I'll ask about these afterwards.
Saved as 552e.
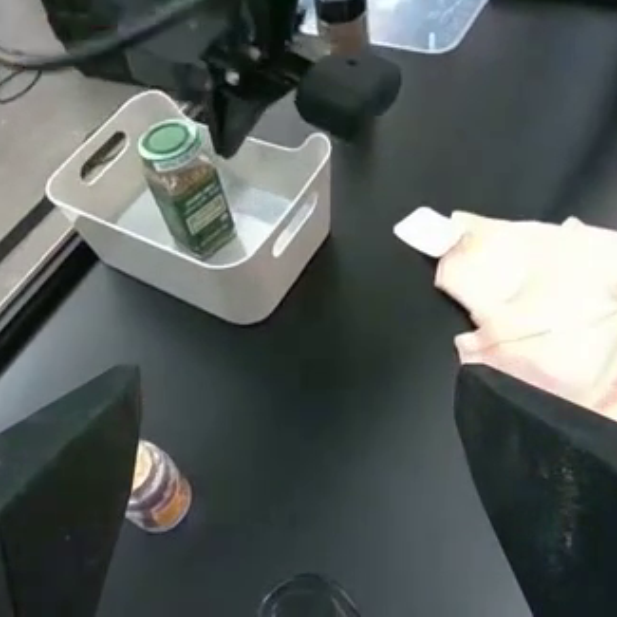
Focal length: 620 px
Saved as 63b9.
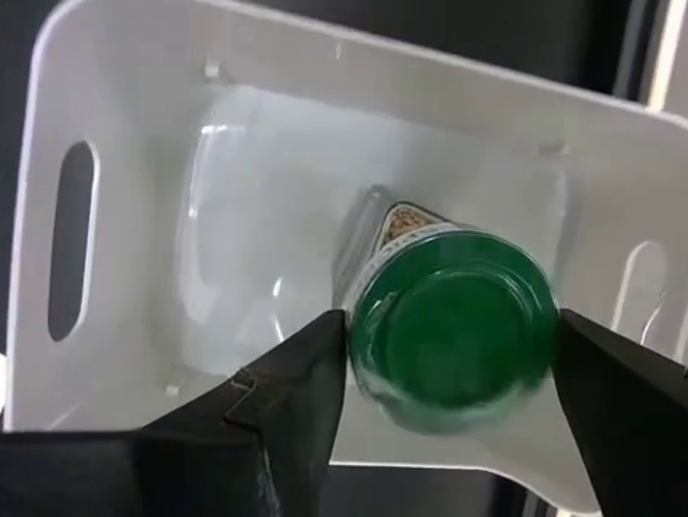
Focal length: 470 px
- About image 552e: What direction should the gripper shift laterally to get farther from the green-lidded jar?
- Right.
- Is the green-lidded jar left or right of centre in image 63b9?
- Right.
